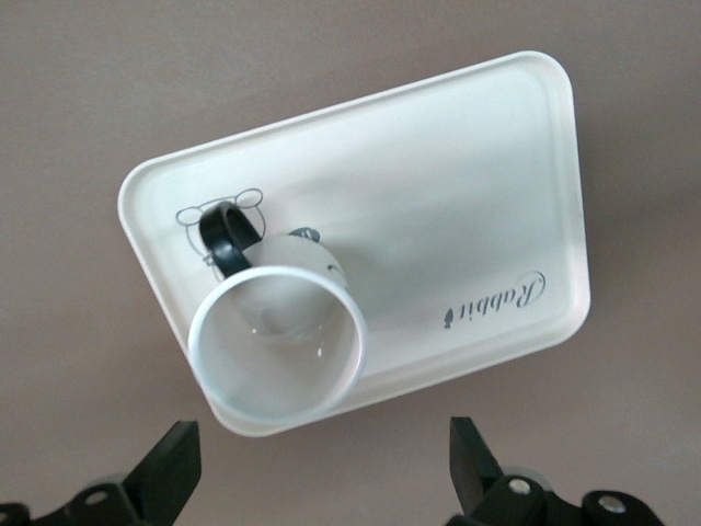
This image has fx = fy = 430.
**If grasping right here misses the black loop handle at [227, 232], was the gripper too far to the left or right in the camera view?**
Right

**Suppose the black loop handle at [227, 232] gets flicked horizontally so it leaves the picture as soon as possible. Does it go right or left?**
Left

